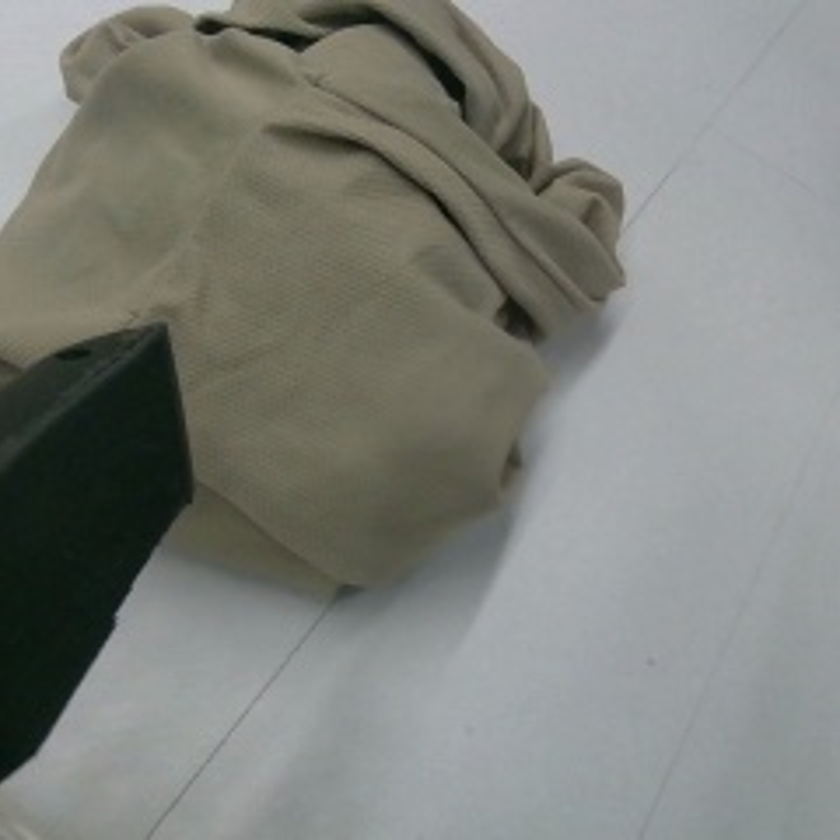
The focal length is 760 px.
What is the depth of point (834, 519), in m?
0.232
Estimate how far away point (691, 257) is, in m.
0.273
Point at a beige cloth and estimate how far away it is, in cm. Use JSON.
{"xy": [302, 197], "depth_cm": 15.1}
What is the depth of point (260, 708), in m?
0.174
